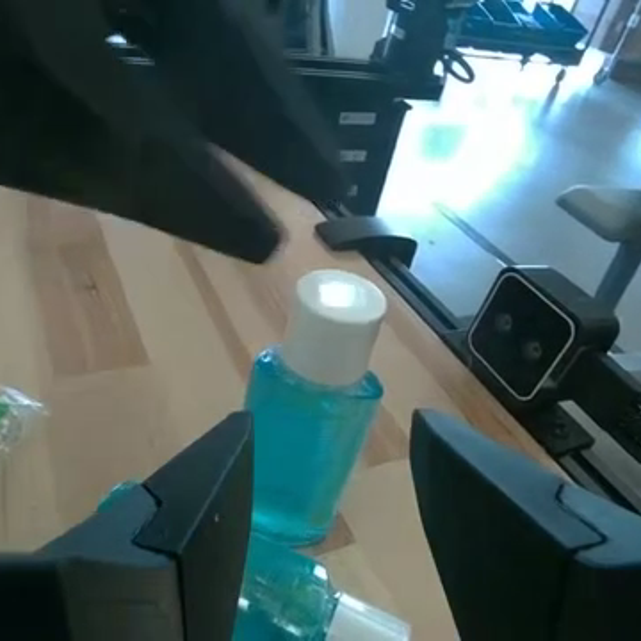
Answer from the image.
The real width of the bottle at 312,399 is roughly 3.3 centimetres.
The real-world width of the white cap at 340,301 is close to 2.0 centimetres.
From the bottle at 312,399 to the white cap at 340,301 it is 2.5 centimetres.
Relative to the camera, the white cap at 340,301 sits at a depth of 13.4 centimetres.
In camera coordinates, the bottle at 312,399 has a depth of 14.1 centimetres.
